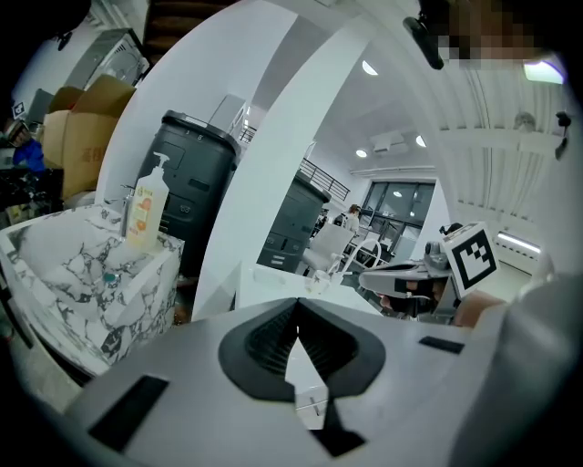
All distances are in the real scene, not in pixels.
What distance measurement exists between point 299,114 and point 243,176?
0.346 m

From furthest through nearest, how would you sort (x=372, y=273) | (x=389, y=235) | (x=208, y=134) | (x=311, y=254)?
(x=389, y=235) → (x=311, y=254) → (x=208, y=134) → (x=372, y=273)

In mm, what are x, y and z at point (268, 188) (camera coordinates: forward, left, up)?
(510, 98, 168)

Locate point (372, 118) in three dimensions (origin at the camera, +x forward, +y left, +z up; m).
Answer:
(3.501, -2.666, 3.881)

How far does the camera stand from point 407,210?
4584 mm

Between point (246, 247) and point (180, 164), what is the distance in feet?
2.006

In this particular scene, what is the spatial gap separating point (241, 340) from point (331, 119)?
6.354 meters

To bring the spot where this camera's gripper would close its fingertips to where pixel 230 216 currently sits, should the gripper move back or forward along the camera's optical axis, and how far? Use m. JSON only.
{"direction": "forward", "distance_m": 0.379}

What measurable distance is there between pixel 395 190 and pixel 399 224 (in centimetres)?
175.5

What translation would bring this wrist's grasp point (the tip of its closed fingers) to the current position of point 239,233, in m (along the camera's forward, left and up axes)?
(0.408, 0.223, 0.045)

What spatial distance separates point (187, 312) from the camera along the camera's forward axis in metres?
0.630

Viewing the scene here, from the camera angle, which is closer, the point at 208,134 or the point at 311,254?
the point at 208,134

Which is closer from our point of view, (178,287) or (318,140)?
(178,287)

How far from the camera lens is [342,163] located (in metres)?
6.353

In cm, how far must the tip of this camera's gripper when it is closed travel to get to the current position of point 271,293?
39.9

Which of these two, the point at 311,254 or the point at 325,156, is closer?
the point at 311,254

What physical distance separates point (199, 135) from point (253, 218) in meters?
0.610

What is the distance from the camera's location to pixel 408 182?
4.728m

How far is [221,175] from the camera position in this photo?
726 mm

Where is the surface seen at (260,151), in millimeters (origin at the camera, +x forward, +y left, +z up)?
(461, 122, 297)

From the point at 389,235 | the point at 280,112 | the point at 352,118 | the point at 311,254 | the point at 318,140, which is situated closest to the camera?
the point at 280,112

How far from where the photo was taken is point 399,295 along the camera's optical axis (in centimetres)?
14.7

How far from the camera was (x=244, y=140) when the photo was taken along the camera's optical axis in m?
4.968

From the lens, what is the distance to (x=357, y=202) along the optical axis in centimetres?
693.5

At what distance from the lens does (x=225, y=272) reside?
0.536m

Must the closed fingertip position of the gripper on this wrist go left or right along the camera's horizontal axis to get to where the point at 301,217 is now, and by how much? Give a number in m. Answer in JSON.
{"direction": "right", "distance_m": 0.044}

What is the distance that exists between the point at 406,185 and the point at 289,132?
6740 mm
